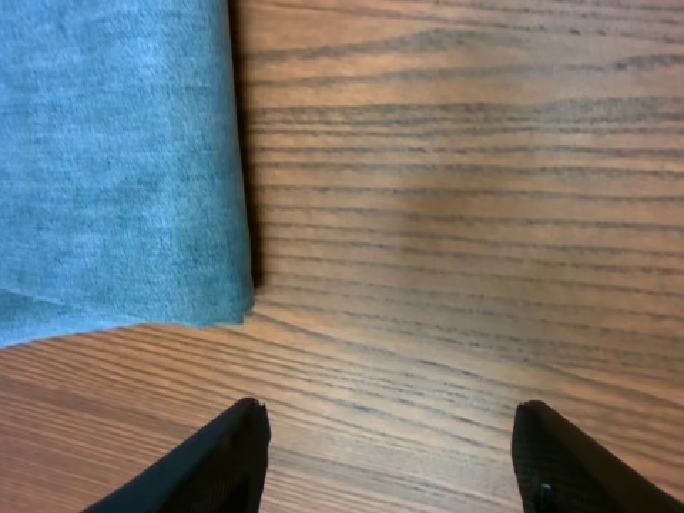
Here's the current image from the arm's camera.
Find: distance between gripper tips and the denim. 16 cm
